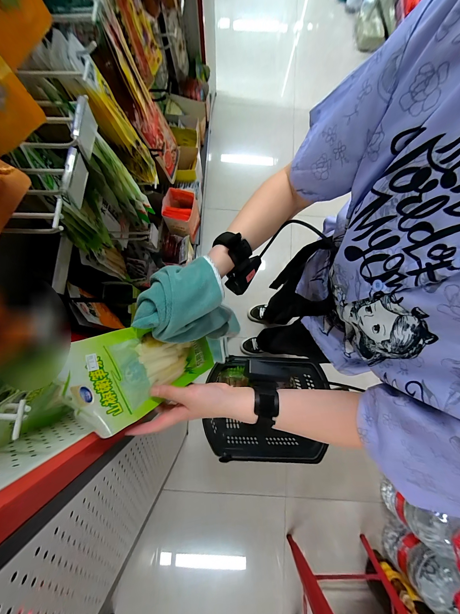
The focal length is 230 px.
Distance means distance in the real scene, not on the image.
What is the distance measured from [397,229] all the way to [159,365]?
322 mm

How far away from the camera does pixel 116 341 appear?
0.29m

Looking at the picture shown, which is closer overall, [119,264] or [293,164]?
[293,164]

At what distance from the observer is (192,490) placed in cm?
113.8

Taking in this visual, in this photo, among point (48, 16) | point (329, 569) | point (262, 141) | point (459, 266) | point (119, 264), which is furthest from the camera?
point (262, 141)

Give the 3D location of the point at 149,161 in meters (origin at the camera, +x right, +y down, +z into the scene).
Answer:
(-0.205, -0.365, 0.578)

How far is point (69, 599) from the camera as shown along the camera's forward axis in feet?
0.86

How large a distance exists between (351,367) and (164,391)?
1.292ft

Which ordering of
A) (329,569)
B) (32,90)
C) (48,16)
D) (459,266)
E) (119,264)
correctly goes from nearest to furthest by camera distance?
(459,266) → (48,16) → (32,90) → (119,264) → (329,569)

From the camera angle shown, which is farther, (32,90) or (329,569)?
(329,569)

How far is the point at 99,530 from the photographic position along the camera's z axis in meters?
0.33

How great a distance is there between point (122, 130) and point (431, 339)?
63.3 centimetres

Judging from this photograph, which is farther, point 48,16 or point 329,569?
point 329,569

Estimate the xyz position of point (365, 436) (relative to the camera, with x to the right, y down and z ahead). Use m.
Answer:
(0.169, 0.162, 0.285)

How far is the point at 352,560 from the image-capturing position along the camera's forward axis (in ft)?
3.60

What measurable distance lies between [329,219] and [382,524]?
1.53m

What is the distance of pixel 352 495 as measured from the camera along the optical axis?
116.9 cm

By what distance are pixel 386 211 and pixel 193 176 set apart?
0.93m

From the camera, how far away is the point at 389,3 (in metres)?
1.43

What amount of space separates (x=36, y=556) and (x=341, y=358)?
0.55 m

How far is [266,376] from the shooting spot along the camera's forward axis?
35.3cm

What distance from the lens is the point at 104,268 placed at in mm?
690

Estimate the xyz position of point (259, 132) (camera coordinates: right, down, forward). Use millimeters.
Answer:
(201, -1227, 1632)
